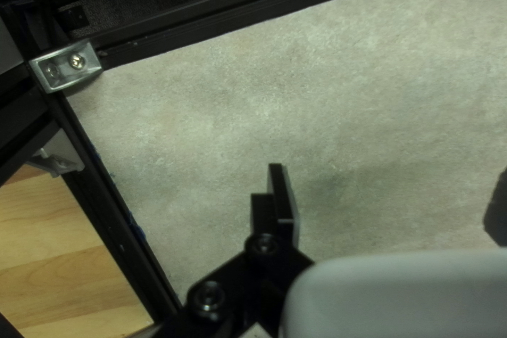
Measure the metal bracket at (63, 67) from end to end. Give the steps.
Real size ≈ 3.4 cm
Opposite edges: (37, 77), (96, 55)
Size in the image = √((96 − 37)² + (77 − 55)²) = 63 px
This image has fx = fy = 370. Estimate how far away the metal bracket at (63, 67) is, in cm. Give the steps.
Distance = focal length × real size ÷ size in the image = 370 × 3.4 ÷ 63 = 20.0 cm
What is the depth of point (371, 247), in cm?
29.9
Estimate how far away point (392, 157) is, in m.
0.258
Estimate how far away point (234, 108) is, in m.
0.236
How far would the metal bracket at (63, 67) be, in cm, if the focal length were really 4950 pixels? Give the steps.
Distance = focal length × real size ÷ size in the image = 4950 × 3.4 ÷ 63 = 267.1 cm
